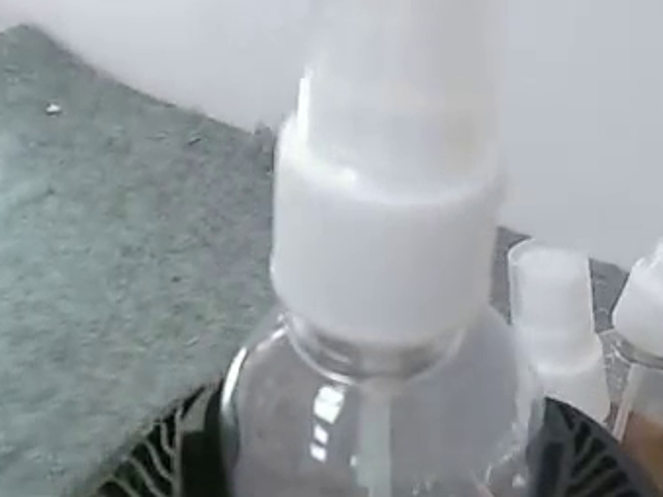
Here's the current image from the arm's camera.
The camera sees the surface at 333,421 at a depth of 10.6 cm.
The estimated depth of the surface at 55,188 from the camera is 58.7 cm.
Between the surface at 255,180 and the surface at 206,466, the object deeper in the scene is the surface at 255,180.
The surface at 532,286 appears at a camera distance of 24.0 cm.
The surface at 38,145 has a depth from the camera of 62.6 cm.
